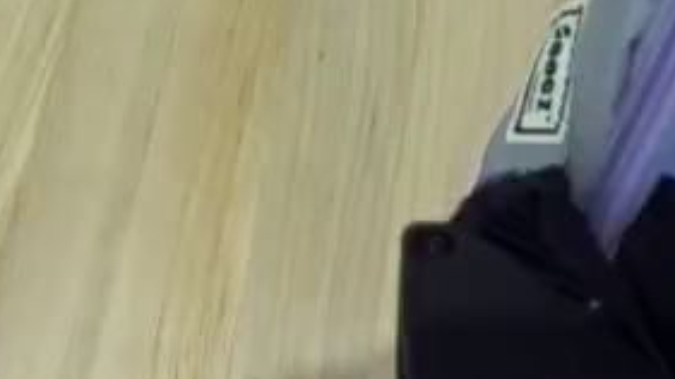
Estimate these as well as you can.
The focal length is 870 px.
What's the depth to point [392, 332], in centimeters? about 27.2cm
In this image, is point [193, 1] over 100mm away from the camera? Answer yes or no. yes
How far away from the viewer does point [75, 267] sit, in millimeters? about 306mm
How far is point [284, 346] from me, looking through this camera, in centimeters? about 28.0cm
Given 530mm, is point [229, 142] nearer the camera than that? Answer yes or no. yes
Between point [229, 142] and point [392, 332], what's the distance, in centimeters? about 8.7cm
